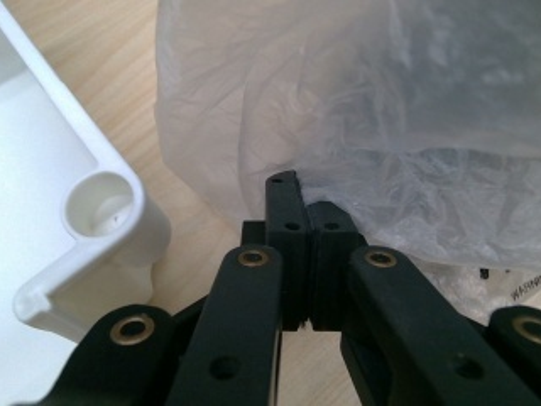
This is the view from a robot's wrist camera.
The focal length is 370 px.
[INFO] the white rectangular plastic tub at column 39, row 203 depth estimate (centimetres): 17.1
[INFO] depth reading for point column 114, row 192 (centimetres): 8.8
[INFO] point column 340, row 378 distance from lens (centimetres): 13.7
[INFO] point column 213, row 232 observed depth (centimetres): 16.1
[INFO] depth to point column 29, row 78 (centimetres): 19.9
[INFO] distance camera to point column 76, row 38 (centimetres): 21.1
